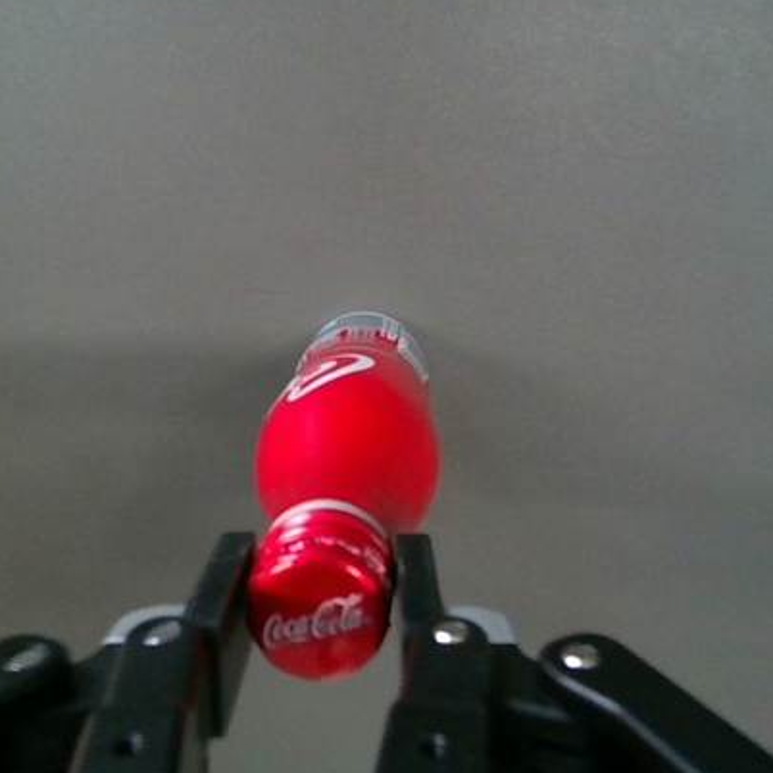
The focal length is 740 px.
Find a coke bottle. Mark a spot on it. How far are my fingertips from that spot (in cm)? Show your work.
Where the fingertips would meet: pixel (314, 575), depth ~ 15.5 cm
Coke bottle: pixel (349, 439), depth ~ 17.6 cm
Forward = object depth - fingertip depth = 17.6 - 15.5 = 2.1 cm
Right of the fingertips ~ 0.7 cm
Down from the fingertips ~ -2.5 cm
Total distance = sqrt(forward**2 + right**2 + down**2) = sqrt(2.1**2 + 0.7**2 + (-2.5)**2) = 3.3 cm
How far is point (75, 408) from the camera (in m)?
0.32
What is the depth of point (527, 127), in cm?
29.0
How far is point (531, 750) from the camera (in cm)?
9.6
